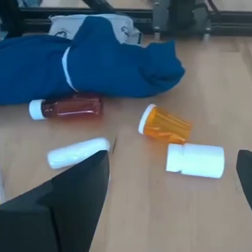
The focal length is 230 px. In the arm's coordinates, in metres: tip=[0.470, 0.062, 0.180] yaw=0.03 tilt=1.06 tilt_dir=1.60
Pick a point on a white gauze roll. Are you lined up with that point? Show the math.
White gauze roll: at (77, 153)
Spot straight below the gripper: (163, 249)
Offset right in the picture ~ -0.113 m
Offset up in the picture ~ 0.107 m
Picture right, in the arm's axes = (cos(yaw), sin(yaw)) = (cos(0.03), sin(0.03)) = (1.000, 0.030)
Picture up, in the arm's axes = (-sin(yaw), cos(yaw)) = (-0.030, 1.000)
Move = offset right * picture right + offset up * picture up = -0.113 * (1.000, 0.030) + 0.107 * (-0.030, 1.000) = (-0.116, 0.104) m
Goal = tip + move = (0.470, 0.062) + (-0.116, 0.104) = (0.354, 0.166) m
Length of the move = sqrt((-0.116)**2 + 0.104**2) = 0.156 m
Lined up (within 0.02 m)? 0.156 >= 0.02, so no
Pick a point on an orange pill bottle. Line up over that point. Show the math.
Orange pill bottle: at (166, 125)
Spot straight below the gripper: (163, 249)
Offset right in the picture ~ 0.006 m
Offset up in the picture ~ 0.151 m
Picture right, in the arm's axes = (cos(yaw), sin(yaw)) = (cos(0.03), sin(0.03)) = (1.000, 0.030)
Picture up, in the arm's axes = (-sin(yaw), cos(yaw)) = (-0.030, 1.000)
Move = offset right * picture right + offset up * picture up = 0.006 * (1.000, 0.030) + 0.151 * (-0.030, 1.000) = (0.001, 0.151) m
Goal = tip + move = (0.470, 0.062) + (0.001, 0.151) = (0.471, 0.213) m
Length of the move = sqrt(0.001**2 + 0.151**2) = 0.151 m
Already lined up (within 0.02 m)? 0.151 >= 0.02, so no
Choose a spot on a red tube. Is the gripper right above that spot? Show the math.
Red tube: at (69, 108)
Spot straight below the gripper: (163, 249)
Offset right in the picture ~ -0.140 m
Offset up in the picture ~ 0.181 m
Picture right, in the arm's axes = (cos(yaw), sin(yaw)) = (cos(0.03), sin(0.03)) = (1.000, 0.030)
Picture up, in the arm's axes = (-sin(yaw), cos(yaw)) = (-0.030, 1.000)
Move = offset right * picture right + offset up * picture up = -0.140 * (1.000, 0.030) + 0.181 * (-0.030, 1.000) = (-0.145, 0.177) m
Goal = tip + move = (0.470, 0.062) + (-0.145, 0.177) = (0.325, 0.239) m
Length of the move = sqrt((-0.145)**2 + 0.177**2) = 0.229 m
Lined up (within 0.02 m)? 0.229 >= 0.02, so no
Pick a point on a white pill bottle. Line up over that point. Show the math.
White pill bottle: at (195, 160)
Spot straight below the gripper: (163, 249)
Offset right in the picture ~ 0.041 m
Offset up in the picture ~ 0.094 m
Picture right, in the arm's axes = (cos(yaw), sin(yaw)) = (cos(0.03), sin(0.03)) = (1.000, 0.030)
Picture up, in the arm's axes = (-sin(yaw), cos(yaw)) = (-0.030, 1.000)
Move = offset right * picture right + offset up * picture up = 0.041 * (1.000, 0.030) + 0.094 * (-0.030, 1.000) = (0.038, 0.095) m
Goal = tip + move = (0.470, 0.062) + (0.038, 0.095) = (0.508, 0.157) m
Length of the move = sqrt(0.038**2 + 0.095**2) = 0.102 m
Already lined up (within 0.02 m)? 0.102 >= 0.02, so no
